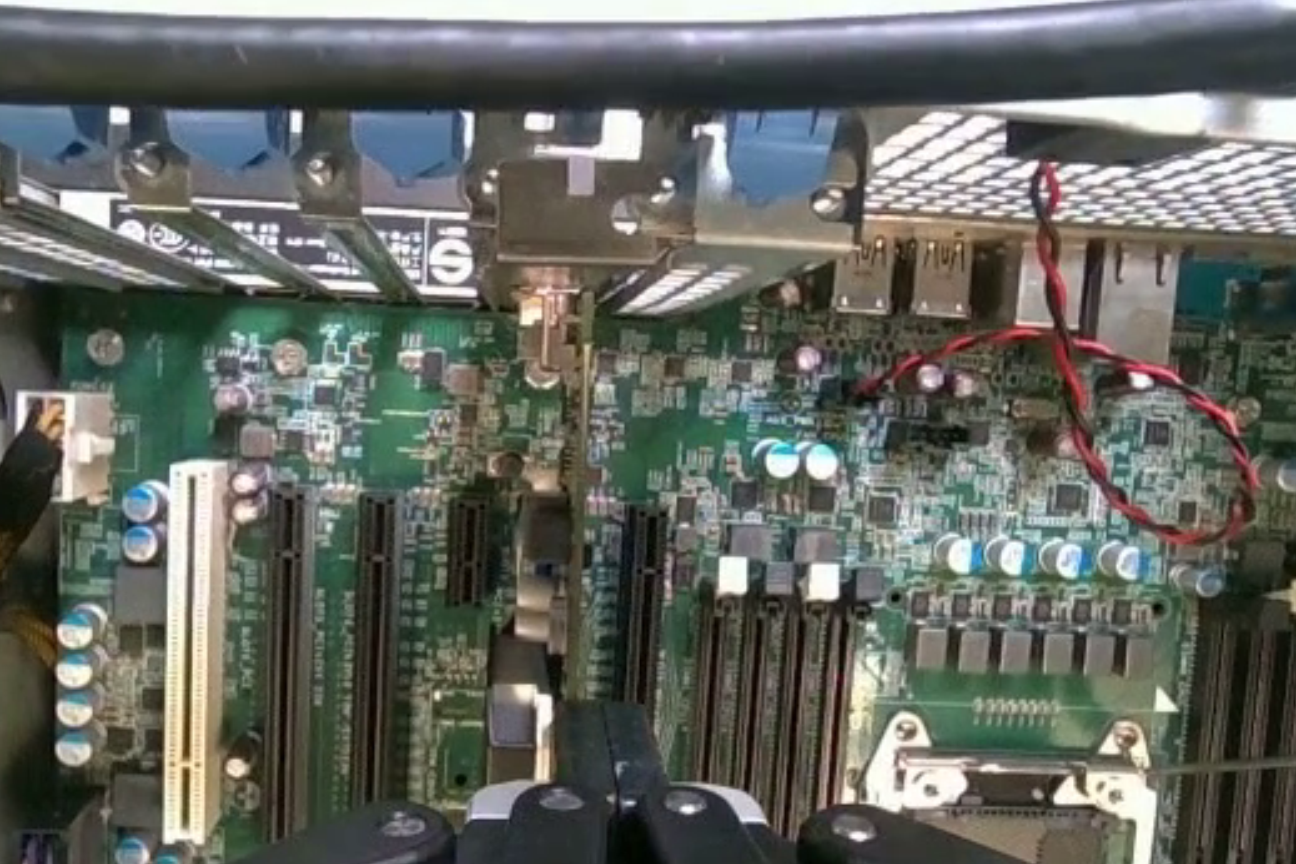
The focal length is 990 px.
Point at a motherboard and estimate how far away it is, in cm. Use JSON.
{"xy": [885, 600], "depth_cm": 23.6}
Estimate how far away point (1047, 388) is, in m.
0.234
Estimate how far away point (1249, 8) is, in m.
0.074
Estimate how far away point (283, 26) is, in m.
0.074
